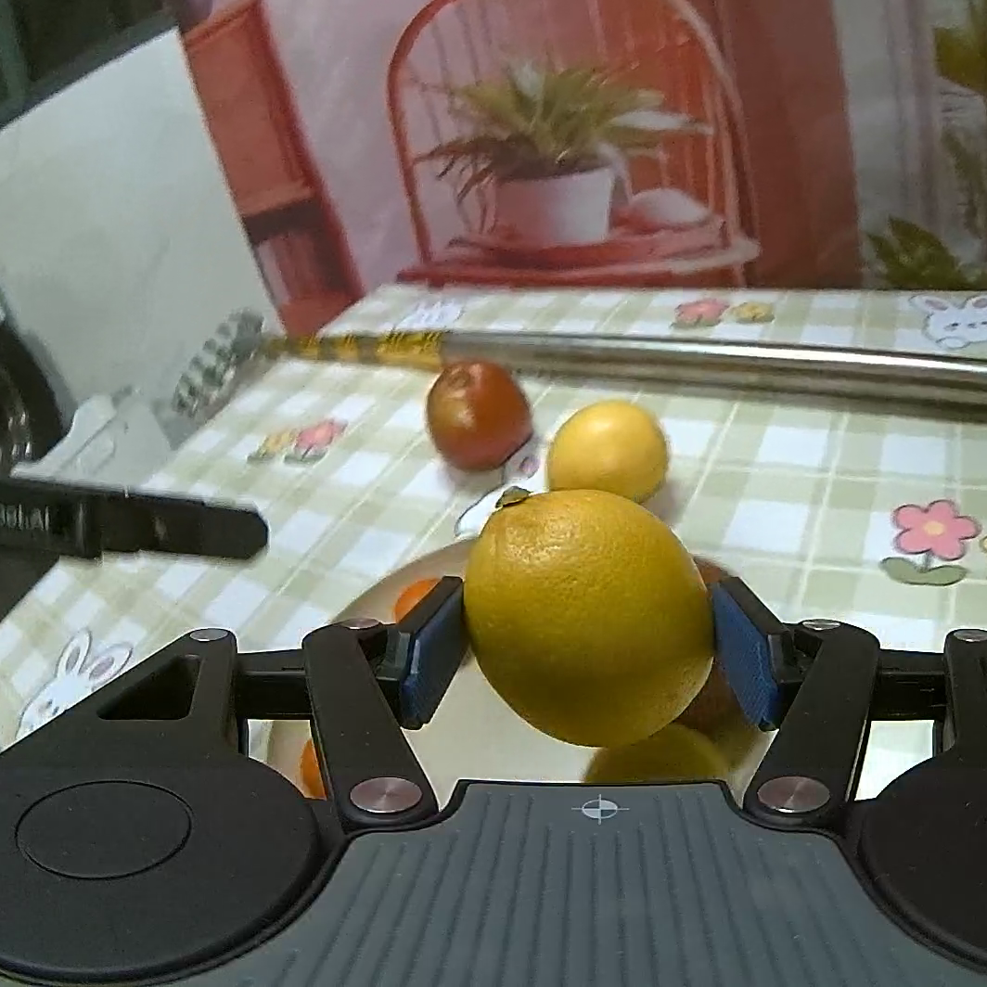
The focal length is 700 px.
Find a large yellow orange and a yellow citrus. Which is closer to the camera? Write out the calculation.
Large yellow orange: pixel (584, 599), depth: about 11.3 cm
Yellow citrus: pixel (610, 444), depth: about 32.3 cm
Comparison: 11.3 < 32.3
Closer to the camera: large yellow orange
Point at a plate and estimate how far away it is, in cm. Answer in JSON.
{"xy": [476, 737], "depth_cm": 25.0}
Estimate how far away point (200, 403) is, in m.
0.67
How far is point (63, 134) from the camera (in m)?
1.04
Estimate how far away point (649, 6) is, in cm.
59.1
